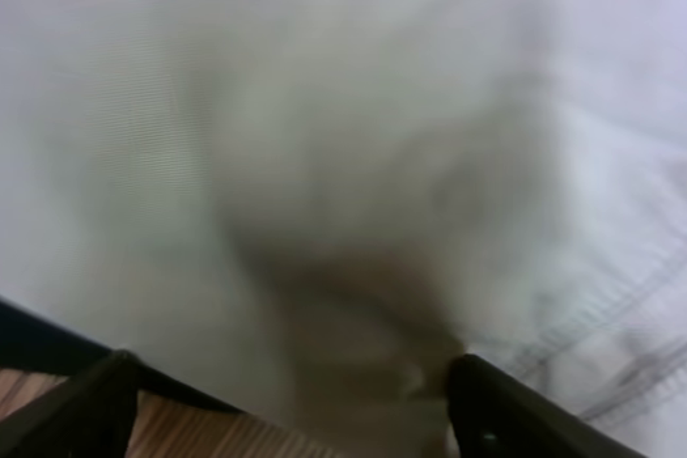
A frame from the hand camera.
[INFO] forward reach from the fingertips to the cream shorts located at x=309, y=183: 2.4 cm.
[INFO] side shift to align with the cream shorts located at x=309, y=183: Right 0.4 cm.
